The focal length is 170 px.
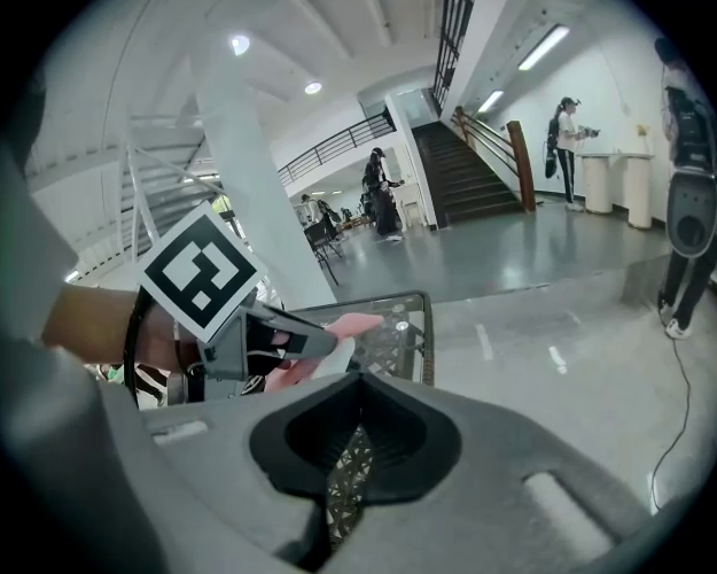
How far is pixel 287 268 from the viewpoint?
94.2 centimetres

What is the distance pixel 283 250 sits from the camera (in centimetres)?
91.8

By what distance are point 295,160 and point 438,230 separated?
555.3 centimetres

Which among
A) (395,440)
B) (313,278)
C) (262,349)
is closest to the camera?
(395,440)

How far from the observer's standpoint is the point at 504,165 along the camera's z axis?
6.344 feet

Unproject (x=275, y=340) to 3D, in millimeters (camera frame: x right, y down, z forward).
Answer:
(-72, 46, 139)

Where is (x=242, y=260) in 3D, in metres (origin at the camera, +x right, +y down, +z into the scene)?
(-0.077, -0.018, 0.102)

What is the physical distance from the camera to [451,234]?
192.6 cm

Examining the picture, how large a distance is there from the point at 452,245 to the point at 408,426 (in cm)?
196.3

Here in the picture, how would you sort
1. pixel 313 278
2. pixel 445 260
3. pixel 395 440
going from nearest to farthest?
1. pixel 395 440
2. pixel 313 278
3. pixel 445 260

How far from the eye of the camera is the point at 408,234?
2650 millimetres

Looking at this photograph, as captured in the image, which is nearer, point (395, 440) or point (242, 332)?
point (395, 440)

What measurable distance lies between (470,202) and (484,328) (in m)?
2.345

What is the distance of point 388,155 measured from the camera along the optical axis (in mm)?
4751

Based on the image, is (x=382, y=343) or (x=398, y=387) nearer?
(x=398, y=387)

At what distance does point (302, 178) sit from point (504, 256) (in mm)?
6373

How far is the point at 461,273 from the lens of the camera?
1205 mm

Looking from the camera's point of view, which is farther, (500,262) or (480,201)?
(480,201)

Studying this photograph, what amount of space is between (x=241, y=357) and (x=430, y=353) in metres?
0.272

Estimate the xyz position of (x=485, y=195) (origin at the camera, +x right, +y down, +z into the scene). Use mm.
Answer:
(1959, -1421, 2118)

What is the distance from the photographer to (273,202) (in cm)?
85.8

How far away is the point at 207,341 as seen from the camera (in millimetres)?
86

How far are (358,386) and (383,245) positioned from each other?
8.846 ft
